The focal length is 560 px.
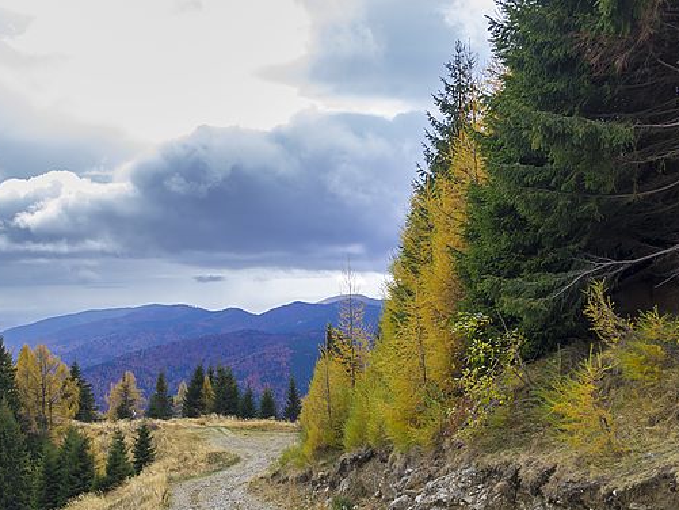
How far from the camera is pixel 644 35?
40.9 ft

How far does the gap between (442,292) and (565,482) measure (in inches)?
359

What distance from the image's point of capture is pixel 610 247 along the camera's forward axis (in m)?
15.3

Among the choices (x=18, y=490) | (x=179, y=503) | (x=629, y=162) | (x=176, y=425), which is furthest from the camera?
(x=176, y=425)

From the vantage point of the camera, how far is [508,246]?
51.1 feet

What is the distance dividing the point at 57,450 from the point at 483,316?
38447 mm

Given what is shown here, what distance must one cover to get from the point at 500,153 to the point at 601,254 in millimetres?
3606

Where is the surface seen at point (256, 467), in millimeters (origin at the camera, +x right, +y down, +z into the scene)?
(-6167, 15741, 39611)

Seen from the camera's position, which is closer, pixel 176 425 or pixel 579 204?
pixel 579 204

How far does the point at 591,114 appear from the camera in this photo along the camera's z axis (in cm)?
1467

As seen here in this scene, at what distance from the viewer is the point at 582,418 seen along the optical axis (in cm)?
1041

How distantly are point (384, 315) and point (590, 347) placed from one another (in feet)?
42.1

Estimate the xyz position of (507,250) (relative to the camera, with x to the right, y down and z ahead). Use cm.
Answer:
(440, -4, 1573)

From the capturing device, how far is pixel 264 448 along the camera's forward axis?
50.7 meters

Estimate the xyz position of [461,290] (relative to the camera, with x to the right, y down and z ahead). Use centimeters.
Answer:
(376, 123, 1829)

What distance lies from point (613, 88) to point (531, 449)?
8.44m

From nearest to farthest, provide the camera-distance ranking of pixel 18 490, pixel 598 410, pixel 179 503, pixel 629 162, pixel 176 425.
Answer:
pixel 598 410
pixel 629 162
pixel 179 503
pixel 18 490
pixel 176 425

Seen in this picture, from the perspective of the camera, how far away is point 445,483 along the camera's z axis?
1312 centimetres

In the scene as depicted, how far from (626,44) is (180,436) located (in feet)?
163

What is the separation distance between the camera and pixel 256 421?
70.6m

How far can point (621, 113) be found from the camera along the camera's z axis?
14613 mm

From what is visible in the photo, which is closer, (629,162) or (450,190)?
(629,162)

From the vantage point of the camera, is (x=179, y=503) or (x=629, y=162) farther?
(x=179, y=503)
